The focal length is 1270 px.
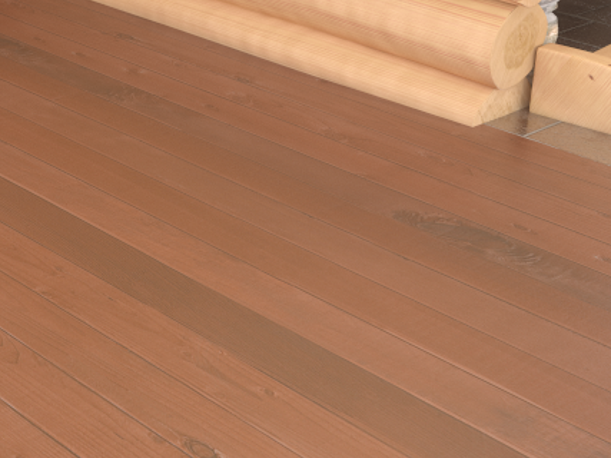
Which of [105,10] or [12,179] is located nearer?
[12,179]

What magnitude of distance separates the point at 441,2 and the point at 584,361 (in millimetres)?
2047

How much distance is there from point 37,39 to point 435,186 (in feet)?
7.43

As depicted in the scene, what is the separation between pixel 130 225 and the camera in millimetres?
4013

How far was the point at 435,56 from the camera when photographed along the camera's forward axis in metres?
5.04

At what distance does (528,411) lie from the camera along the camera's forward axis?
10.4 feet

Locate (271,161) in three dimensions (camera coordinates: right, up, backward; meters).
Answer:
(-0.12, 0.24, -4.56)

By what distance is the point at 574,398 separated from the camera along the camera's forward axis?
325 cm

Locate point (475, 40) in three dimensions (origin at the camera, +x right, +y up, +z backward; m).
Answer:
(0.64, 0.72, -4.88)

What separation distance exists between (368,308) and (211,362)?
1.77 ft

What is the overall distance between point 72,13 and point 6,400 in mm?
3444

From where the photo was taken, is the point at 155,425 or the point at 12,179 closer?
the point at 155,425

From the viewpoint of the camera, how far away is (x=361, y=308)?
11.8 feet

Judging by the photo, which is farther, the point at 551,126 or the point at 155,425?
the point at 551,126

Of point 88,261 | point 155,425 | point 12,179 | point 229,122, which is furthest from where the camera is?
point 229,122

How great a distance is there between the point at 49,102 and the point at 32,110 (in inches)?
4.6

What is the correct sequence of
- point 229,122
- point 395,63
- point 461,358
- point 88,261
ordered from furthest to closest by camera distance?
1. point 395,63
2. point 229,122
3. point 88,261
4. point 461,358

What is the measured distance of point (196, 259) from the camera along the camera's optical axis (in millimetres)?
3821

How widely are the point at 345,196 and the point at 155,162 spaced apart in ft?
2.32

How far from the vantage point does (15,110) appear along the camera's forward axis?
4895 millimetres

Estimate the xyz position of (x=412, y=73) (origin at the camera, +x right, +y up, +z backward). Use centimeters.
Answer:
(43, 63, -517)

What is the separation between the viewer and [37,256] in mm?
3779

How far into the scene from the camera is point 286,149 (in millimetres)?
4662
